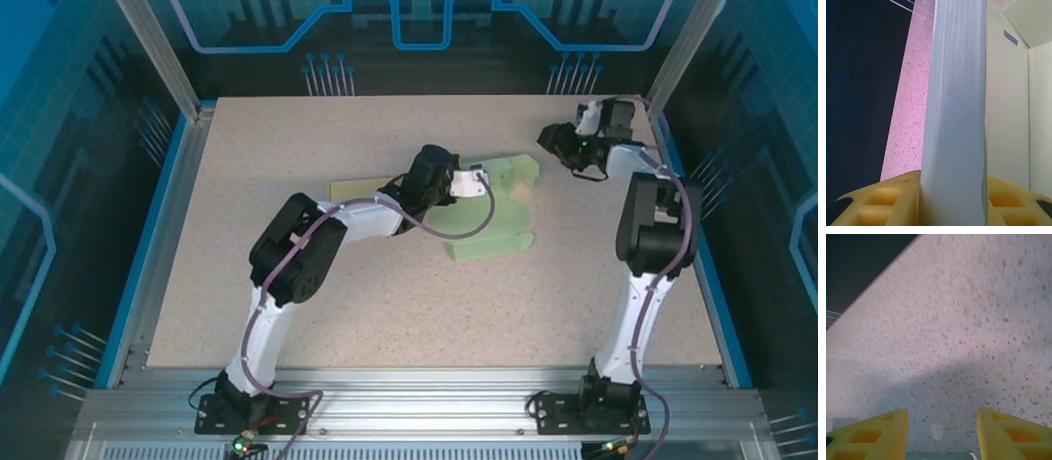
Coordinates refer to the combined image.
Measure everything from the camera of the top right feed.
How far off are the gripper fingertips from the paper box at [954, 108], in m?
0.043 m

